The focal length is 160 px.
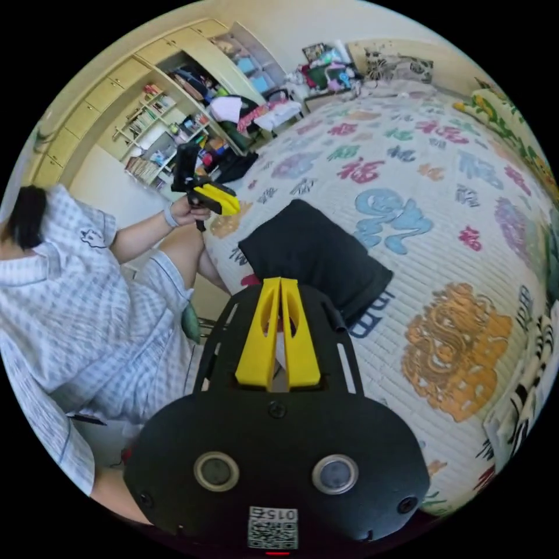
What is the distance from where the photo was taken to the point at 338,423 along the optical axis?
0.039 metres

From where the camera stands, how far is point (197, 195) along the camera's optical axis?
0.265 meters

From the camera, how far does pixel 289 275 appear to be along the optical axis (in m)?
0.282

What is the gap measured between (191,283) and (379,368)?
0.563 m

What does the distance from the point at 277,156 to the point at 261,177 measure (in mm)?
146

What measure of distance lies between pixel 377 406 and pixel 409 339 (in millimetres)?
178

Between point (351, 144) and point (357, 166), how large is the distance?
0.499ft

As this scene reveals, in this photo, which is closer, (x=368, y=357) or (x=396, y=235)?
(x=368, y=357)

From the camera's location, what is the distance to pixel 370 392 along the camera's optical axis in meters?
0.158

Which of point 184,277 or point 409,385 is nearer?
point 409,385

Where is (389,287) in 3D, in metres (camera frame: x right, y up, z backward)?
(0.157, -0.006, -0.200)

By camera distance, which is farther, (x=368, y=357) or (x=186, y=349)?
(x=186, y=349)

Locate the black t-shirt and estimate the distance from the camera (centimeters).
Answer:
[314, 250], 26.9 centimeters

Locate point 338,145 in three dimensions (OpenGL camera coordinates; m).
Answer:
(0.196, 0.451, -0.400)

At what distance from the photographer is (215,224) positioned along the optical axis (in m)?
0.561

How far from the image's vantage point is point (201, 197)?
0.262 metres

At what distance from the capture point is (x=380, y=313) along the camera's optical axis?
0.639 feet

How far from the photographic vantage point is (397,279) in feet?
0.646
